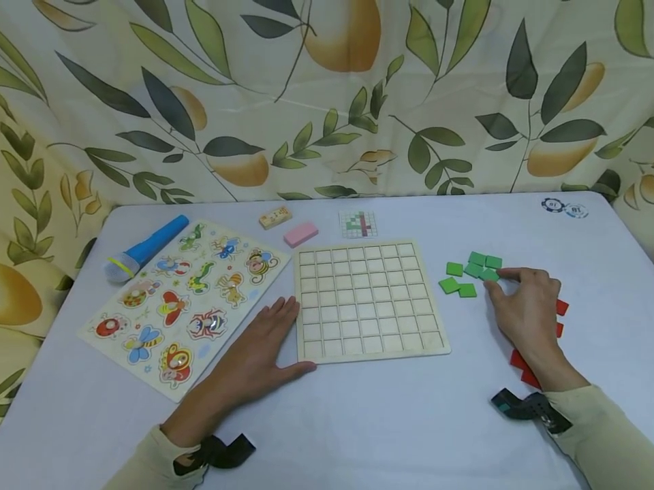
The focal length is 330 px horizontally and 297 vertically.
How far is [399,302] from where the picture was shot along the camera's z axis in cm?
52.5

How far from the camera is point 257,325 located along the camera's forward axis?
484mm

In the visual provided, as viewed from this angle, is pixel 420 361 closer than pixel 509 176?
Yes

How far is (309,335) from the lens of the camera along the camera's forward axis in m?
0.50

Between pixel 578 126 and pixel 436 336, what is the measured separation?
1.424 feet

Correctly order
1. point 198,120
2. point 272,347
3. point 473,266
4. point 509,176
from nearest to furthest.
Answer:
point 272,347, point 198,120, point 473,266, point 509,176

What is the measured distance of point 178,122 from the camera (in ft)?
1.66

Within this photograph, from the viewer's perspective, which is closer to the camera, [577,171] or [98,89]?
[98,89]

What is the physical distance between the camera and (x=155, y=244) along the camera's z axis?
597 millimetres

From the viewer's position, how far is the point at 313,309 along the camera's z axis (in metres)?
0.52

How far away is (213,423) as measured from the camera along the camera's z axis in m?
0.39

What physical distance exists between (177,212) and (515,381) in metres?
0.67

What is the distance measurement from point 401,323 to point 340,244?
0.611 feet

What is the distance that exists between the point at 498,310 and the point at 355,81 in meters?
0.42

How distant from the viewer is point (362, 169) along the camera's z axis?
0.60 metres

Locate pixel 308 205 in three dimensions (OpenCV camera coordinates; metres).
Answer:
(-0.039, -0.089, 0.659)

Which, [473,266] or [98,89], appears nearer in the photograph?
[98,89]

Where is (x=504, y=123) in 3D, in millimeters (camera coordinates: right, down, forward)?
(277, -211, 516)

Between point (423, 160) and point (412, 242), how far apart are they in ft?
0.53

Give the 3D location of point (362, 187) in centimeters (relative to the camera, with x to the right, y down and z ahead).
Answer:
(7.0, -12.5, 64.5)

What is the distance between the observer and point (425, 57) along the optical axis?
0.43m

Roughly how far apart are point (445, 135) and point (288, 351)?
0.45m

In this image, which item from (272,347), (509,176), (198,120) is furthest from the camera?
(509,176)
